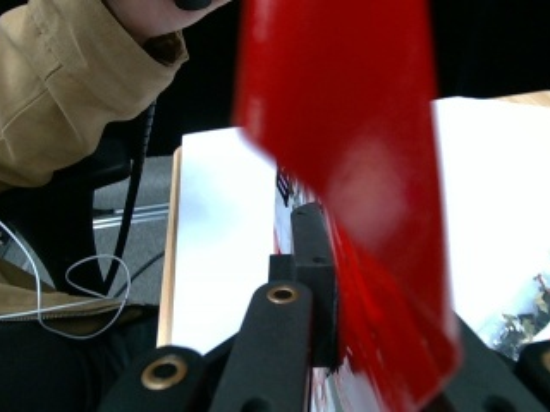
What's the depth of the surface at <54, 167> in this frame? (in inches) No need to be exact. roughly 14 in
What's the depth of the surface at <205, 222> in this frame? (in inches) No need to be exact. roughly 15 in
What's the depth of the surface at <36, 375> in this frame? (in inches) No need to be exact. roughly 12 in
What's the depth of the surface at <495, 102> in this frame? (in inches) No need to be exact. roughly 20 in
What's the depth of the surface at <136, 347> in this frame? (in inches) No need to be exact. roughly 15 in
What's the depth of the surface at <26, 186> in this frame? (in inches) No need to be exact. roughly 15 in
